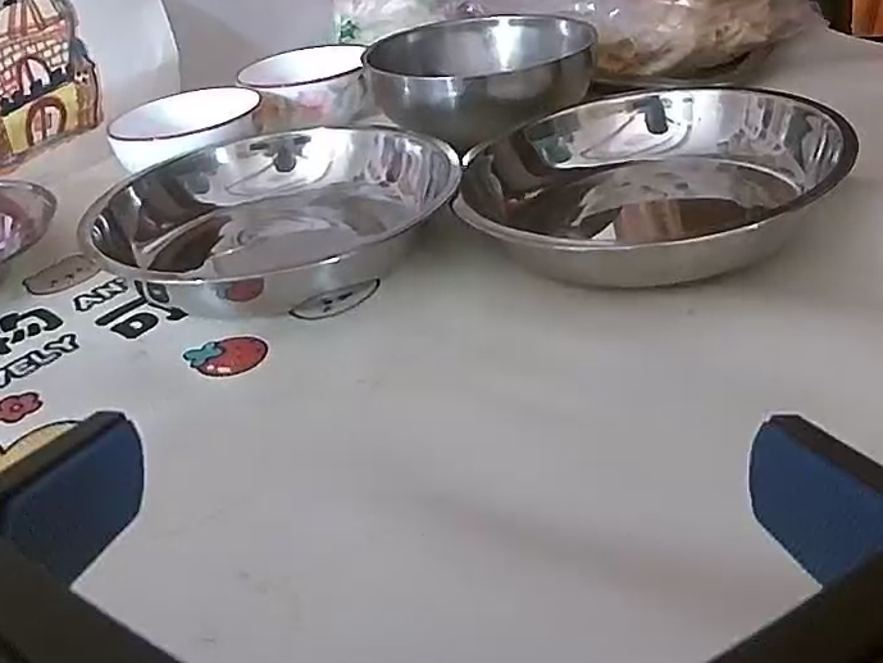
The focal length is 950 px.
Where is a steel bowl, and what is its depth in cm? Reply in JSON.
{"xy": [267, 223], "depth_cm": 42.1}
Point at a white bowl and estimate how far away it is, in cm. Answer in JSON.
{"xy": [146, 137], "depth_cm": 47.3}
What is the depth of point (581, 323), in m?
0.330
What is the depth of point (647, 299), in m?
0.340
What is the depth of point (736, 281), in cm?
34.1
